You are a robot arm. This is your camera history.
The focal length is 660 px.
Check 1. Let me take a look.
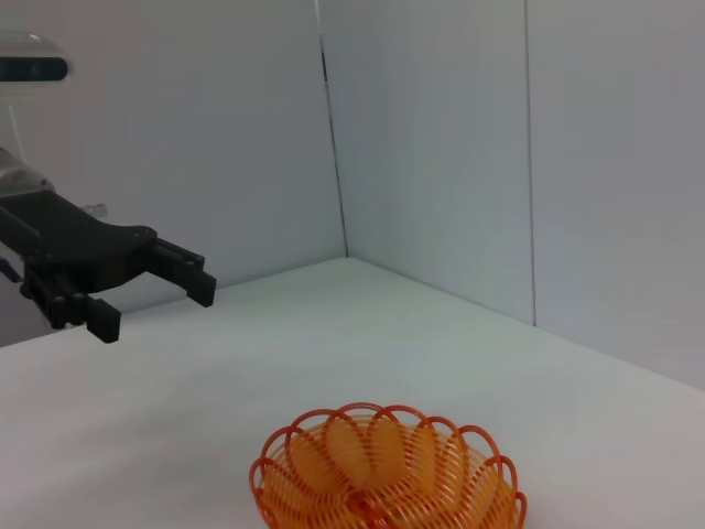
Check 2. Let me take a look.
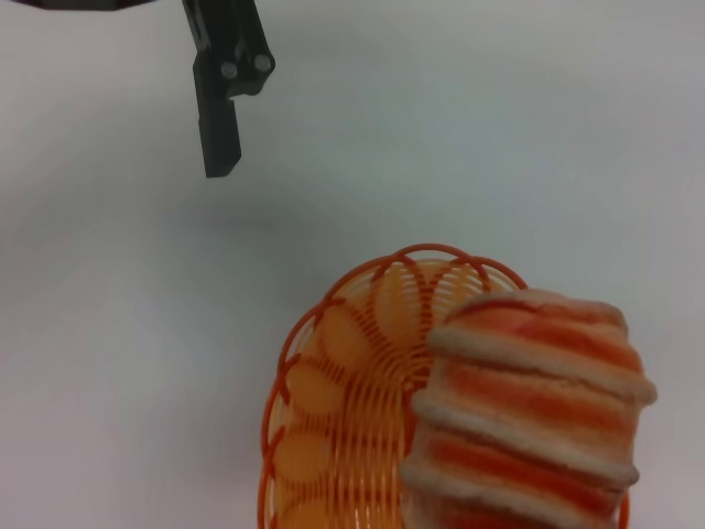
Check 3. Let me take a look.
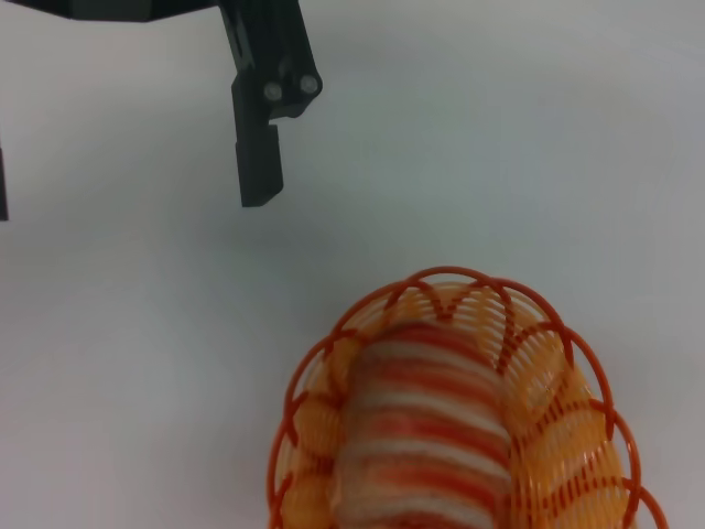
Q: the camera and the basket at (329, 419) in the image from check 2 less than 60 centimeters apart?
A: yes
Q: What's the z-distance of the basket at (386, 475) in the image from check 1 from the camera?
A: approx. 42.3 centimeters
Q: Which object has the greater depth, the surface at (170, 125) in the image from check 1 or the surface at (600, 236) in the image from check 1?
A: the surface at (170, 125) in the image from check 1
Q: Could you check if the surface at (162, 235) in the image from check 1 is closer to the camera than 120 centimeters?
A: yes
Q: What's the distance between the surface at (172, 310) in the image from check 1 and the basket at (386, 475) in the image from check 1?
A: approx. 50.0 centimeters
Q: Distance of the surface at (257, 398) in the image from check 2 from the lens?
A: approx. 29.2 centimeters
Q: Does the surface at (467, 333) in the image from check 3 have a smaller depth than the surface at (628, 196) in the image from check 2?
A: yes
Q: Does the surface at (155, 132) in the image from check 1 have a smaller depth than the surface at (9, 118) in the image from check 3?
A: no
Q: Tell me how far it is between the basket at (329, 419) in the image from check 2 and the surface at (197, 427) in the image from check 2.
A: approx. 5.7 centimeters
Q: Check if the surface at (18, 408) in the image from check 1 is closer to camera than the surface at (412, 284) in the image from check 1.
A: yes
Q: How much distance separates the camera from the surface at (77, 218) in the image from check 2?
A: approx. 32.0 centimeters
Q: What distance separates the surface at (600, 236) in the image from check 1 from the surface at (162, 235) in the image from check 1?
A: approx. 54.2 centimeters
